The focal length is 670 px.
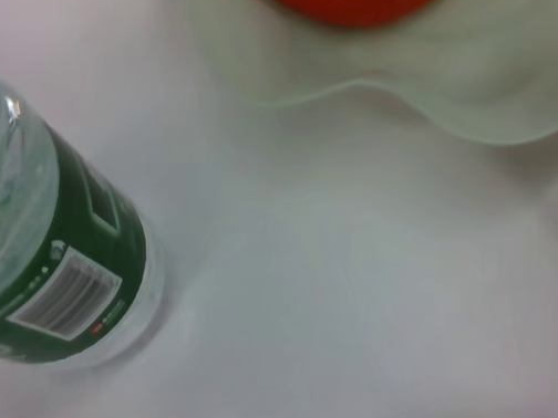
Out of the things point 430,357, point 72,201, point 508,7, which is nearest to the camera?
point 72,201

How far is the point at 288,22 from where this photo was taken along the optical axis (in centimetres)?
25.0

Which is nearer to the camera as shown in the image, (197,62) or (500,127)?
(500,127)

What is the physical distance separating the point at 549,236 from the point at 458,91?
0.06 meters

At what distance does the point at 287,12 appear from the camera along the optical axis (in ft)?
0.82

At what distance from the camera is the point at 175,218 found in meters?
0.23

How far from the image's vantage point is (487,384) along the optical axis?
19.4 cm

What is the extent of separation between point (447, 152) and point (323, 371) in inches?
3.26

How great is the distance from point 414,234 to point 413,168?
0.02 metres

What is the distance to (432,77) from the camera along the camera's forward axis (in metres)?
0.23

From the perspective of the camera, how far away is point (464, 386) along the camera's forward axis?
19.5 cm

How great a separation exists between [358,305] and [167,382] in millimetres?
64

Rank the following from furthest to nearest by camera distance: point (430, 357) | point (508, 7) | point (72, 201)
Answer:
point (508, 7)
point (430, 357)
point (72, 201)

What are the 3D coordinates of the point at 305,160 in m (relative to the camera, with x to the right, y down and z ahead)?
(0.009, -0.017, 0.230)

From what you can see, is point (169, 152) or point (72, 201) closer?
point (72, 201)

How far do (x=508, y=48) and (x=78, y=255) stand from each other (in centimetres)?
15.9

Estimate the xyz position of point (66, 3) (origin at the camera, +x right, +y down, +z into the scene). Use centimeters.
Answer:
(-8.4, -8.1, 27.2)

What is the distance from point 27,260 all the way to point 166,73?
12.6cm

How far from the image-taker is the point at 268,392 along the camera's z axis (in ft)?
0.67

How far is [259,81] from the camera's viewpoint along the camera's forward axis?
0.24 meters

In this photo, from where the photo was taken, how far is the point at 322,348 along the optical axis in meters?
0.21

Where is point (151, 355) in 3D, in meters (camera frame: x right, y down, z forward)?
(-0.041, 0.047, 0.215)

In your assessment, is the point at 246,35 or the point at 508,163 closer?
the point at 508,163
